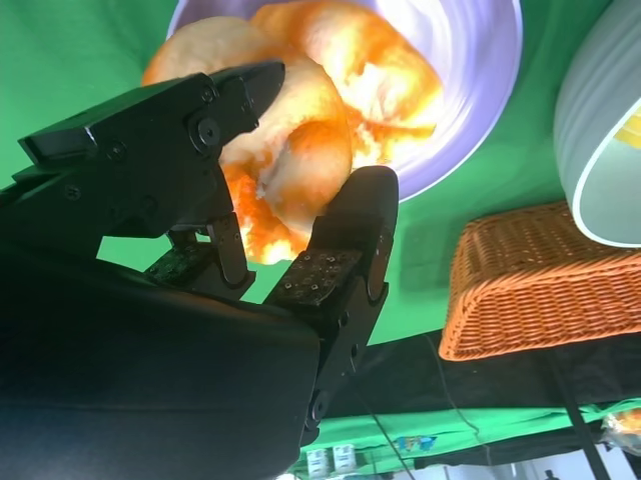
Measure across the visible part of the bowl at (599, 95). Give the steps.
True size ≈ 12.4 cm
Edge pixels: (597, 21), (597, 241)
Size in the image = 241 − 21 = 220 px
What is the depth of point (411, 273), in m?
0.419
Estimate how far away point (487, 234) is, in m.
0.346
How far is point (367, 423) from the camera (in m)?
0.819
